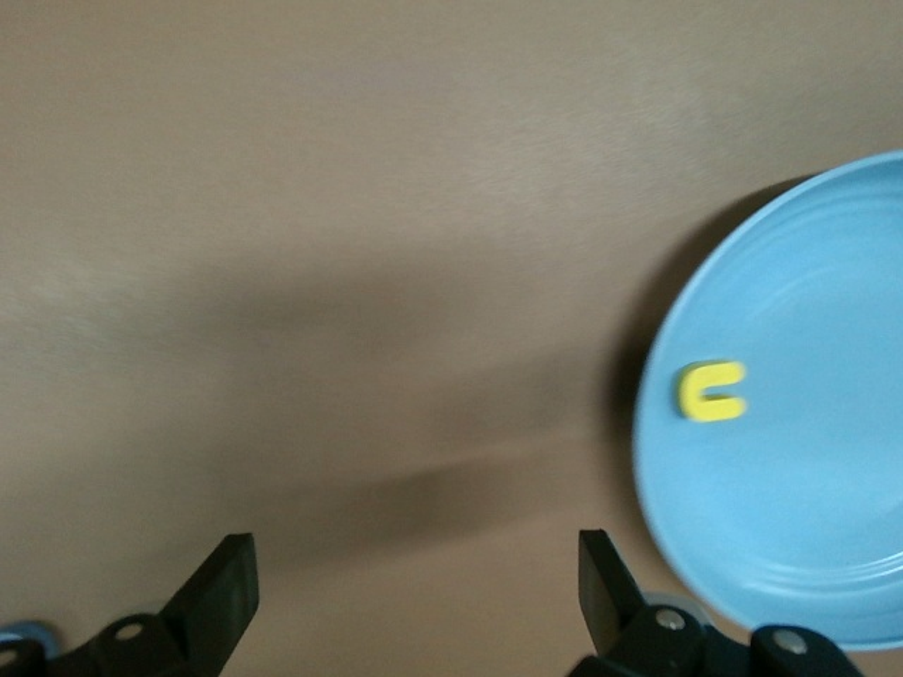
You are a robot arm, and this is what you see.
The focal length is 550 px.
Measured against the claw, the blue plate seen at (772, 504) lies right.
The range from the camera to the blue plate seen at (772, 504) is 9.1 inches.
